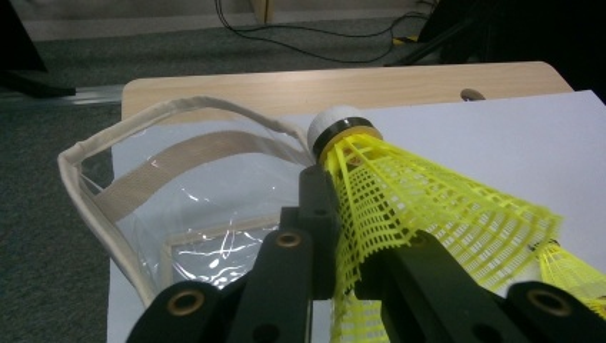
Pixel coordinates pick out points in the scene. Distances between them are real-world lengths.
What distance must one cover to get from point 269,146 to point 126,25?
1502 mm

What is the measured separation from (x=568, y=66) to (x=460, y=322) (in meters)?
1.441

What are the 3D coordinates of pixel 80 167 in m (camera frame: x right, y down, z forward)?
(-0.139, -0.002, 0.192)

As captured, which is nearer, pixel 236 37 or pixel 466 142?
pixel 466 142

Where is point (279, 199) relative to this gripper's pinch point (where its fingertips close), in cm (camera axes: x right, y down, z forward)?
(-3.7, 2.4, 24.2)

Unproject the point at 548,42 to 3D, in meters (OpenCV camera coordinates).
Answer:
(0.921, -0.489, 1.159)

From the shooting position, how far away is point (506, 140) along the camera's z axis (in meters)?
0.471

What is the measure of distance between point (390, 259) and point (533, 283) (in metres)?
0.027

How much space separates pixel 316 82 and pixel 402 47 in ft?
4.576

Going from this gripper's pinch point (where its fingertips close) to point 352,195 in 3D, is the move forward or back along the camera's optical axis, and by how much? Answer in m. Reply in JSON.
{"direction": "back", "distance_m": 0.023}

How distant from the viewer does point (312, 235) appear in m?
0.079

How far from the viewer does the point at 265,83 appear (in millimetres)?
464

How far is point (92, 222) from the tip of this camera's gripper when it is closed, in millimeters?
124

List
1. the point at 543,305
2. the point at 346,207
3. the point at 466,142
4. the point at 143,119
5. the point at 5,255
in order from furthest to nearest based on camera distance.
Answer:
1. the point at 5,255
2. the point at 466,142
3. the point at 143,119
4. the point at 346,207
5. the point at 543,305

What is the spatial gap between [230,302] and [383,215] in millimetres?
42

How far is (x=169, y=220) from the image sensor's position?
32.0cm

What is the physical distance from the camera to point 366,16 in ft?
5.749

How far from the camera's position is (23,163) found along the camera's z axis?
103.0cm

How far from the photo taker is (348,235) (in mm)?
83

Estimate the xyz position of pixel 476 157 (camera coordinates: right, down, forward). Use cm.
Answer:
(24.8, -2.0, 44.2)

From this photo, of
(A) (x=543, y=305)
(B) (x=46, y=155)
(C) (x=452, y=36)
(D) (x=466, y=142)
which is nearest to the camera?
(A) (x=543, y=305)

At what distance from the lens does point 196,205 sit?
1.099 feet

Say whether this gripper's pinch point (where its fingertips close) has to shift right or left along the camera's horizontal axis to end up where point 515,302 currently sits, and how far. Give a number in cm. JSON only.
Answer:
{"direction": "right", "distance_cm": 2.9}

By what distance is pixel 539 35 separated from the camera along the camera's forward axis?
1.194 metres

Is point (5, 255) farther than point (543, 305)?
Yes
